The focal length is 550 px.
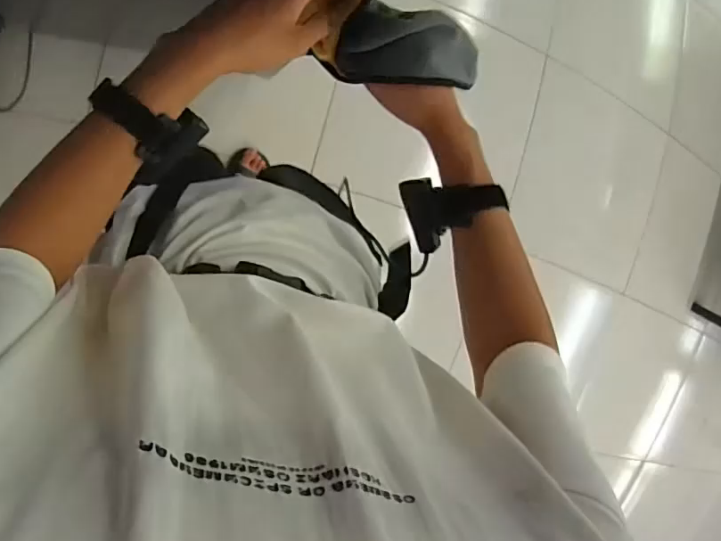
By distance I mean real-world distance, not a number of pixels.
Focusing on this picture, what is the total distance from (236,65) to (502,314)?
0.289 m

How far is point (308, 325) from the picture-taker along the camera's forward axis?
374mm

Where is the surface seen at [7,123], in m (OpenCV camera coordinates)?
(-0.920, -0.429, 1.222)

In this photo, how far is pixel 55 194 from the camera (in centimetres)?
33.0

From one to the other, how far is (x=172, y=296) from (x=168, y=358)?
8.2 cm

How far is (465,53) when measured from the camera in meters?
0.528

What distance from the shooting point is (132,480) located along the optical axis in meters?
0.198

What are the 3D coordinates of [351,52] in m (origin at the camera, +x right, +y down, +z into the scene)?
(0.001, -0.189, 0.456)

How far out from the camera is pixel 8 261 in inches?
11.64

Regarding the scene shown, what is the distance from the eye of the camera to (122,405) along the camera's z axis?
0.862 ft

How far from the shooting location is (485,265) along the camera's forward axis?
0.467 meters

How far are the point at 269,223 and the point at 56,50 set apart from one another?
115.1 centimetres

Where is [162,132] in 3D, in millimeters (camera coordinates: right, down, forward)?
(-136, -101, 364)

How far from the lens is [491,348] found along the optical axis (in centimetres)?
45.9

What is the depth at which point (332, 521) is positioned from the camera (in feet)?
0.739
